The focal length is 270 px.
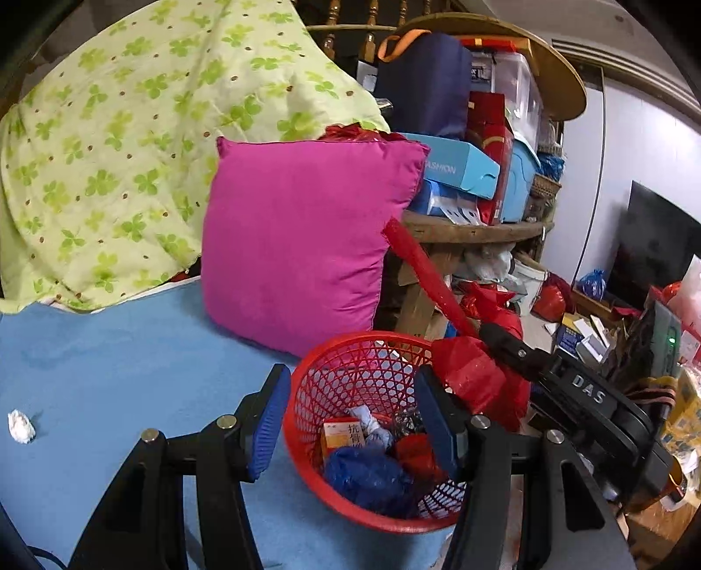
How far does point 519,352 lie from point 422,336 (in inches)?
23.99

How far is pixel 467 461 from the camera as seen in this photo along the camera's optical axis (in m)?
0.064

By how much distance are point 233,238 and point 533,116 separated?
125.6cm

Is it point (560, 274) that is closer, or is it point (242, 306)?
point (242, 306)

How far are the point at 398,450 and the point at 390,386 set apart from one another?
0.396 ft

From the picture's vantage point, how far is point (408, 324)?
2.164ft

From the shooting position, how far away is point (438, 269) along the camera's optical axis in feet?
2.060

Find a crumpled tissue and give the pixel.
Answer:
(21,426)

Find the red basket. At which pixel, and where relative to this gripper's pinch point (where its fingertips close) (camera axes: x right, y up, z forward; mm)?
(373, 439), offset (28, -128, 160)

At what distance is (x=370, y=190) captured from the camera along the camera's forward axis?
32.5cm

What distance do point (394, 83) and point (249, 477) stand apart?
811mm

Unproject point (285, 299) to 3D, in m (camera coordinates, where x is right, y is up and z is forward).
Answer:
(-0.092, 0.003, 0.379)

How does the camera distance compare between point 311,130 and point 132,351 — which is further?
point 311,130

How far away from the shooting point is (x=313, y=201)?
0.343 metres

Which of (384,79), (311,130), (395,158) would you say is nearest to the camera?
(395,158)

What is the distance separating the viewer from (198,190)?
66.7 centimetres

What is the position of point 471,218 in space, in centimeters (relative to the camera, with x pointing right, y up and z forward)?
(31.5, 21.7, 62.8)

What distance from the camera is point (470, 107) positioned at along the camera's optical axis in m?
0.584

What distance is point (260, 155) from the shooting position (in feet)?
1.242
